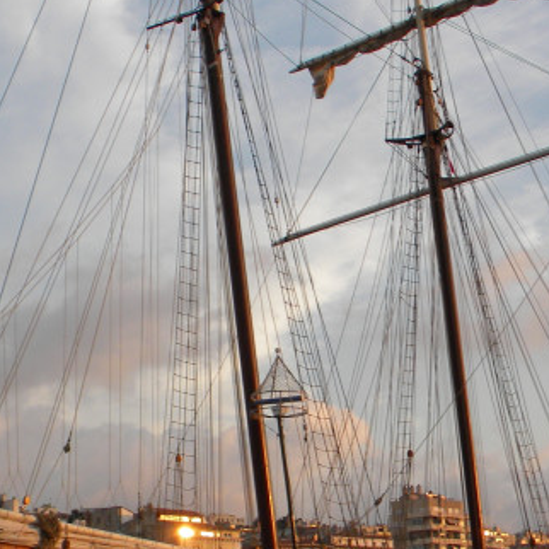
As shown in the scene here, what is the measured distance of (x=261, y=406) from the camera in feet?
86.0

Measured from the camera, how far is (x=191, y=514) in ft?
86.8

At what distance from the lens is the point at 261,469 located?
25864mm

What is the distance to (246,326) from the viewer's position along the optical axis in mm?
27264

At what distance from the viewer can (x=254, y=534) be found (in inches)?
1276

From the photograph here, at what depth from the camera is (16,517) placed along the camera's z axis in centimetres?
2123

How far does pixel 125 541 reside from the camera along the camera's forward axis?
73.6 ft

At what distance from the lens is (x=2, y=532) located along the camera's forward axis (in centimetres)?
2093

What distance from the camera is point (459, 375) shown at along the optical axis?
125 feet
